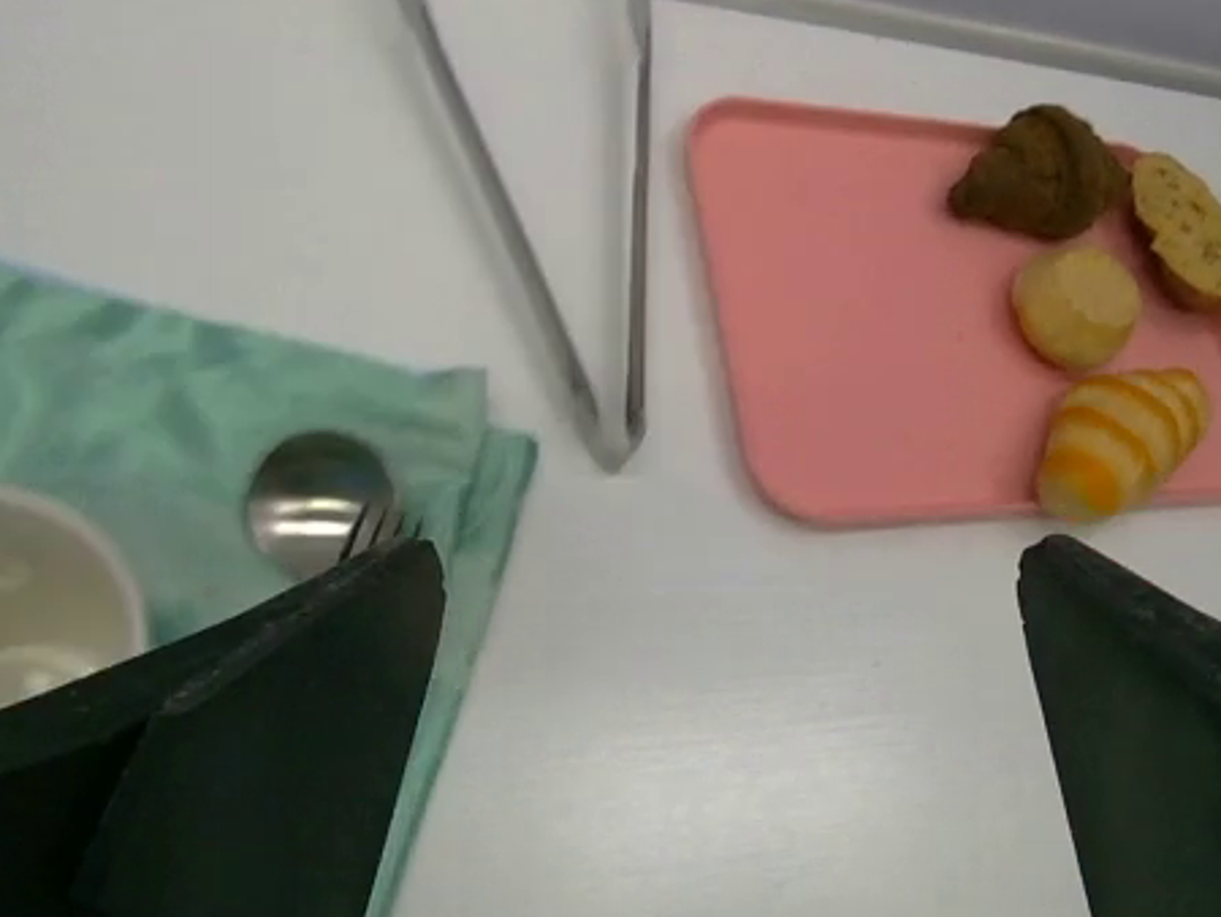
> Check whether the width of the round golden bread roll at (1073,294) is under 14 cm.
Yes
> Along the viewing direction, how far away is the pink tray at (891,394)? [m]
Its depth is about 0.487 m.
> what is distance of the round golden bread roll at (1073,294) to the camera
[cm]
Roughly 50.5 cm from the viewpoint.
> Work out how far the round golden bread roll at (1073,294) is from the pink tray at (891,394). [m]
They're about 0.103 m apart.
